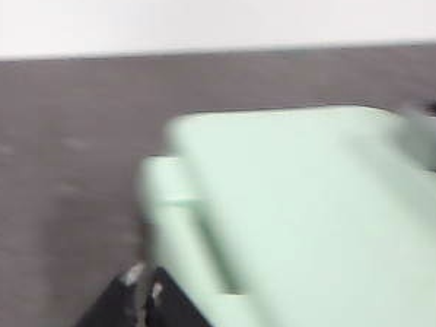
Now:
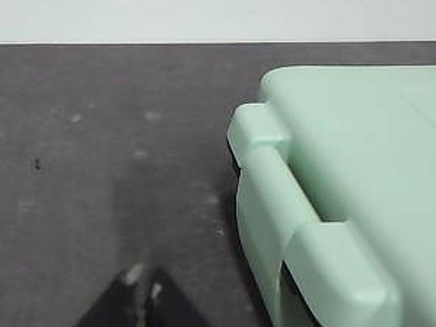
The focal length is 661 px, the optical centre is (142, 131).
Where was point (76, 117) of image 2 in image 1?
[1, 149]
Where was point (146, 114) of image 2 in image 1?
[69, 142]
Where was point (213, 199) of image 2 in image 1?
[134, 236]
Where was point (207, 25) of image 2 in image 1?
[127, 39]
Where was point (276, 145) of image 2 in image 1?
[183, 205]
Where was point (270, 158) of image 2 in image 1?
[181, 221]
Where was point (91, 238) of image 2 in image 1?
[20, 287]
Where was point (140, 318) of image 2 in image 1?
on the gripper
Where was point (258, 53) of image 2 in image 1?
[176, 67]
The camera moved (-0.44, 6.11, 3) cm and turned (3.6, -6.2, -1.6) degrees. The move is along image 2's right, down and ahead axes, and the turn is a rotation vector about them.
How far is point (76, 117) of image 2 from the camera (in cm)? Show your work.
In image 1: (1, 149)
Lens distortion: small
With the camera's turn undone = (1, 149) rotated by (-3.6, 6.2, 1.6) degrees = (73, 187)
Parallax in y = 187 − 117 = 70 px
Pixels from centre = 187 − 131 = 56 px
Depth = (focal length × move down − pixels from centre × move ahead) / parallax = (661 × 6.11 − 56 × 3) / 70 = (4038.71 − 168) / 70 = 3870.71 / 70 = 55.3 cm
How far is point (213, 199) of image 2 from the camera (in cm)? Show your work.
In image 1: (134, 236)
Lens distortion: small
With the camera's turn undone = (134, 236) rotated by (-3.6, 6.2, 1.6) degrees = (203, 280)
Parallax in y = 280 − 199 = 81 px
Pixels from centre = 280 − 131 = 149 px
Depth = (focal length × move down − pixels from centre × move ahead) / parallax = (661 × 6.11 − 149 × 3) / 81 = (4038.71 − 447) / 81 = 3591.71 / 81 = 44.3 cm
